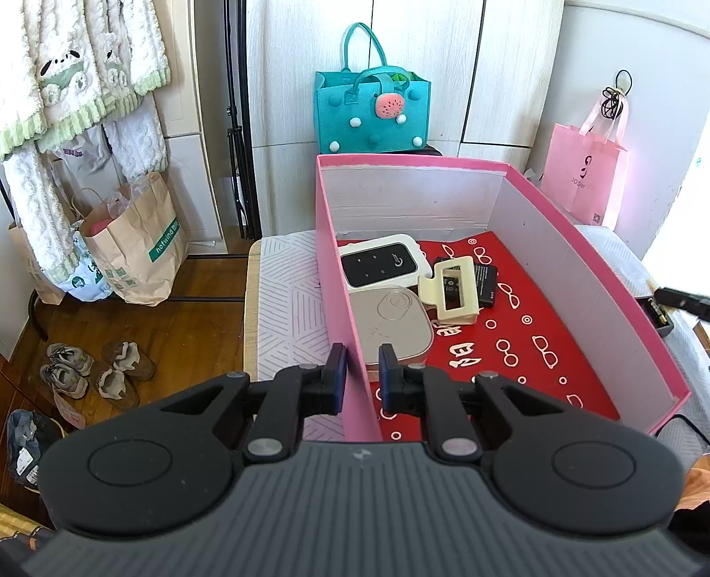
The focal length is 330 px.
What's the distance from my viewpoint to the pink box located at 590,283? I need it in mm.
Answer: 228
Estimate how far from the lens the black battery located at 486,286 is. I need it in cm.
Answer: 29.2
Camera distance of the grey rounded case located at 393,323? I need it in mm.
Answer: 247
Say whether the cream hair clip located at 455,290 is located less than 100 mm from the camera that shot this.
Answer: no
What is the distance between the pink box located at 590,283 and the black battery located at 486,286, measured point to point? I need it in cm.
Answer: 9.9
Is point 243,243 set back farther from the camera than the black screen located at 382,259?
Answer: yes
